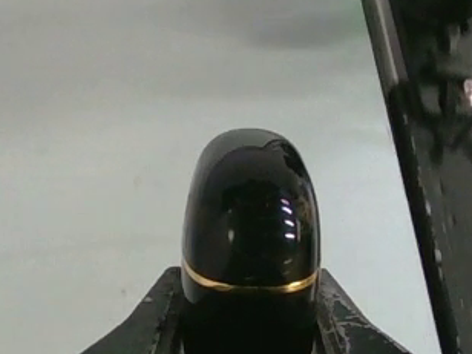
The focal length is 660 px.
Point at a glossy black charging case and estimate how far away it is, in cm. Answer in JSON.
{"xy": [250, 216], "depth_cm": 10.7}
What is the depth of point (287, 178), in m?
0.114
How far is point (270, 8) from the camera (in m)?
0.483
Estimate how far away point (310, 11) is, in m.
0.487
